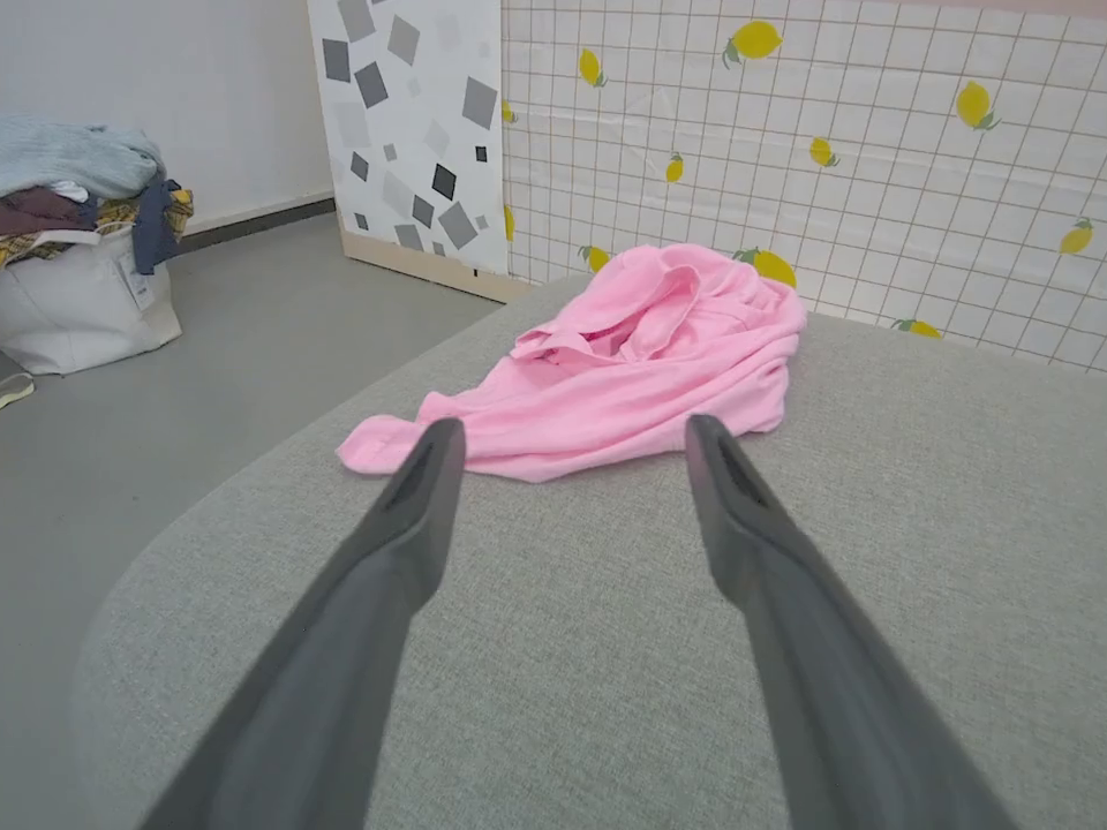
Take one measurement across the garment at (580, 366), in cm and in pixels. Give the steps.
Physical size ≈ 24.3 cm
Edges: (422, 402), (805, 316)
Apparent size = √((805 - 422)² + (402 - 316)²) = 393 px
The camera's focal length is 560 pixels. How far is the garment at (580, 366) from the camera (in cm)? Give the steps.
Depth = focal length · physical size / apparent size = 560 · 24.3 / 393 = 34.6 cm
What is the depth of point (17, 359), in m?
1.085
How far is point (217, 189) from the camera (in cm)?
159.6
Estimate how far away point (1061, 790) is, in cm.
17.5
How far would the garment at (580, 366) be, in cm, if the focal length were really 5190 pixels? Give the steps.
Depth = focal length · physical size / apparent size = 5190 · 24.3 / 393 = 320.9 cm
